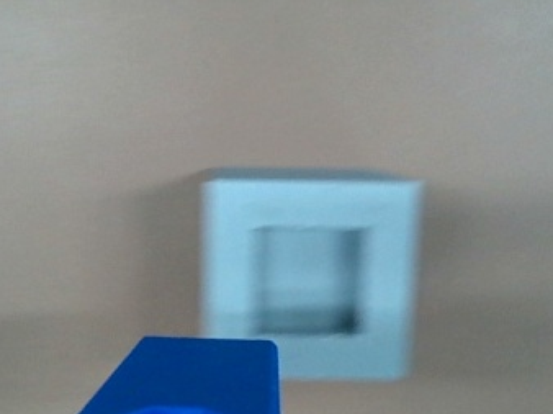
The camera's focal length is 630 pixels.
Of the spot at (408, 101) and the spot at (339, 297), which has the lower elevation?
The spot at (408, 101) is lower.
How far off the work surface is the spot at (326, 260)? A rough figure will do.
Its height is 0.07 meters.
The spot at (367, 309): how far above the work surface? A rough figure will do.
It's 0.08 meters up.
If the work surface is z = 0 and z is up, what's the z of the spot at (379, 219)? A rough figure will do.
Its height is 0.08 meters.
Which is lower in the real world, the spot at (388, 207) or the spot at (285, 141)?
The spot at (285, 141) is lower.
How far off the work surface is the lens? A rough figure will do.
The camera is at 0.35 meters.
